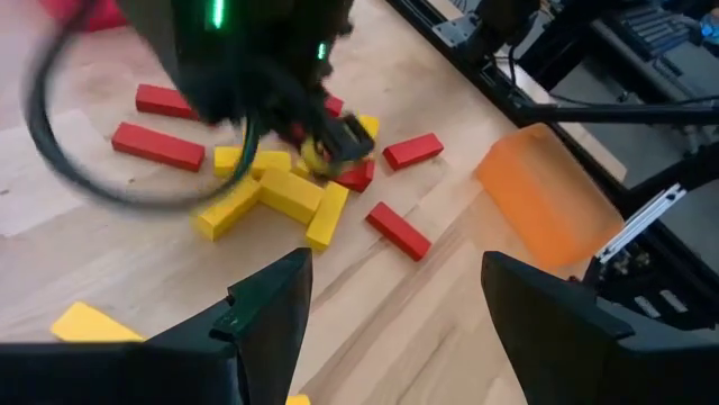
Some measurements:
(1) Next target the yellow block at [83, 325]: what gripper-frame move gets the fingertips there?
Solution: 0.206 metres left, 0.110 metres down and 0.112 metres forward
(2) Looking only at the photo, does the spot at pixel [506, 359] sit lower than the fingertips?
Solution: yes
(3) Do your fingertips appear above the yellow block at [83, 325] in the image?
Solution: yes
